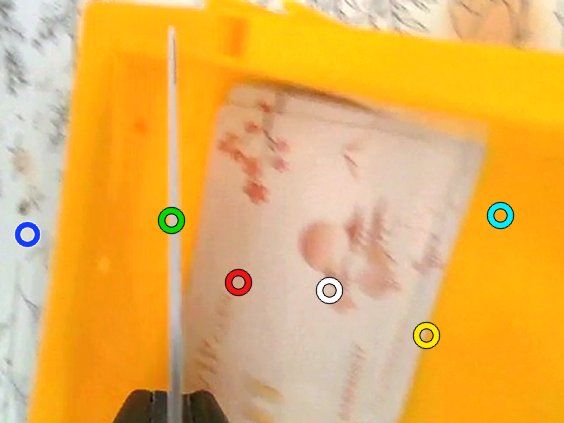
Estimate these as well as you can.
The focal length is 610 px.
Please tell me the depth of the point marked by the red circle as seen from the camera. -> roughly 6.3 inches
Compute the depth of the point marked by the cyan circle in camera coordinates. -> roughly 6.5 inches
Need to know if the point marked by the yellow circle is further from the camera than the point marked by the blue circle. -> no
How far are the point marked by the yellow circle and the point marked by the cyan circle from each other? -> roughly 1.5 inches
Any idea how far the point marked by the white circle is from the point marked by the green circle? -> roughly 1.6 inches
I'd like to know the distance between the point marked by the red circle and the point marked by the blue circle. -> roughly 4.7 inches
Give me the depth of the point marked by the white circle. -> roughly 6.0 inches
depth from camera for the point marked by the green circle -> roughly 5.8 inches
